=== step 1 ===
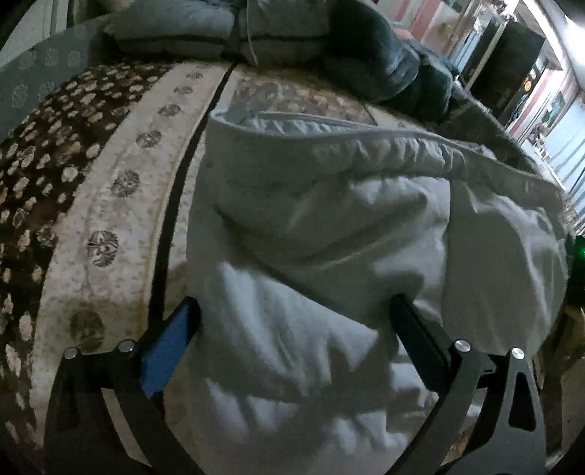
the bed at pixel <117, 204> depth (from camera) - 24.0 cm
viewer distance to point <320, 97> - 54.2 cm
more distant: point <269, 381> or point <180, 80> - point <180, 80>
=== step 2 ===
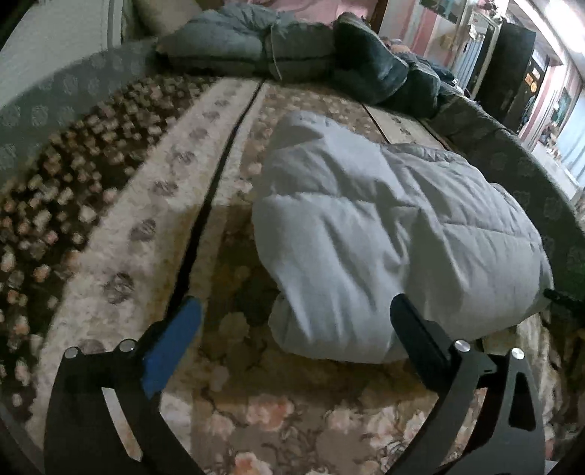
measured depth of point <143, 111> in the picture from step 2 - 53.1 cm
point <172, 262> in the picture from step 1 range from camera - 22.9 cm
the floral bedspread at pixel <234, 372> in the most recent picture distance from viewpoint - 18.7 cm
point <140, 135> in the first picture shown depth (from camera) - 31.2 cm
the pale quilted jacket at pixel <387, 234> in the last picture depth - 17.4 cm
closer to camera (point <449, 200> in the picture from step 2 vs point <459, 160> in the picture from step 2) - point <449, 200> in the picture from step 2
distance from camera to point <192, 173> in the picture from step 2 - 38.3 cm
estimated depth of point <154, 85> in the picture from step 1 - 40.9 cm
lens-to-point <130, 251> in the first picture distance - 21.7 cm
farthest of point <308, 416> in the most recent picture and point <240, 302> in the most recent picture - point <240, 302> in the most recent picture
